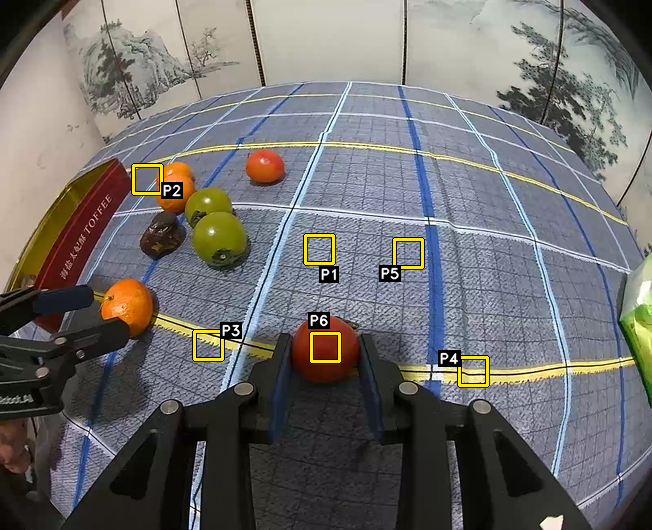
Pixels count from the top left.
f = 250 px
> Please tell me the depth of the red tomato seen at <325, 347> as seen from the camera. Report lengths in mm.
102
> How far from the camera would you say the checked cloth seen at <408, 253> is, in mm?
158
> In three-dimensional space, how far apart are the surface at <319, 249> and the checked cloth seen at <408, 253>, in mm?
59
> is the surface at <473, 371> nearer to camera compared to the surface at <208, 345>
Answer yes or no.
yes
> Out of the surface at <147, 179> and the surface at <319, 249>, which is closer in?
surface at <319, 249>
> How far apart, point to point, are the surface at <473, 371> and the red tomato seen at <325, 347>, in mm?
84
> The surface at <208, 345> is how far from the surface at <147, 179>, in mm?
275
